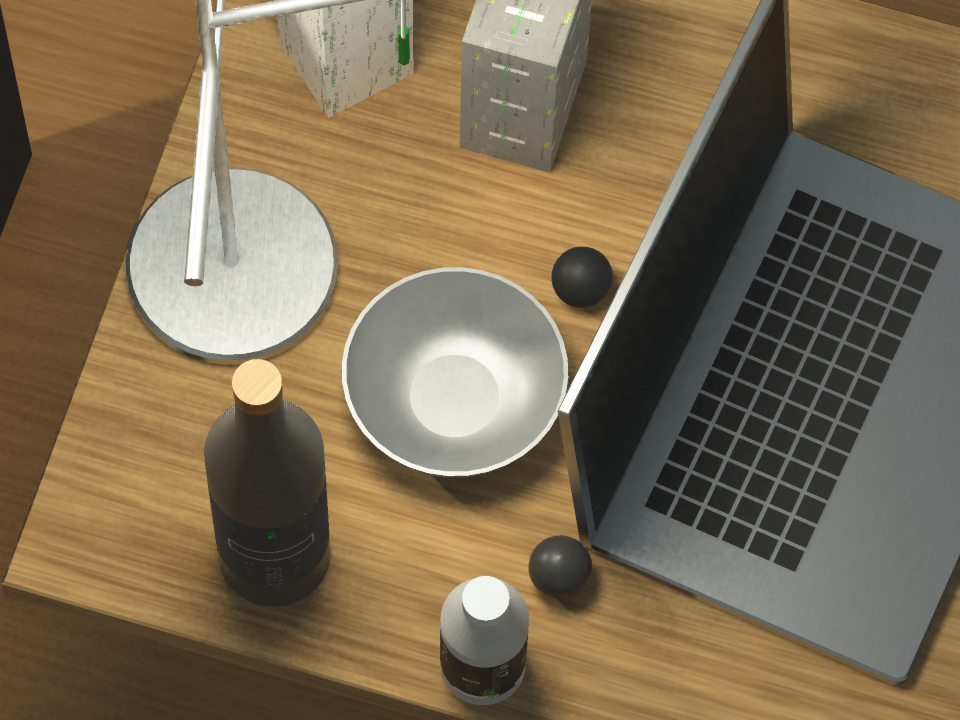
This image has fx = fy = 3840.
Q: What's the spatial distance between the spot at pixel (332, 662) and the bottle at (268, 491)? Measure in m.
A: 0.21 m.
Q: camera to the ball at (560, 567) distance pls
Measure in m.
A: 2.55 m.
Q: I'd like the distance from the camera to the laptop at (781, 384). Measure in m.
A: 2.64 m.
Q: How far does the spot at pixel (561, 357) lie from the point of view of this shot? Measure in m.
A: 2.61 m.
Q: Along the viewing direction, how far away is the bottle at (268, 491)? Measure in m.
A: 2.40 m.
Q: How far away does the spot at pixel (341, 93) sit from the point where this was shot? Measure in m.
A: 2.70 m.
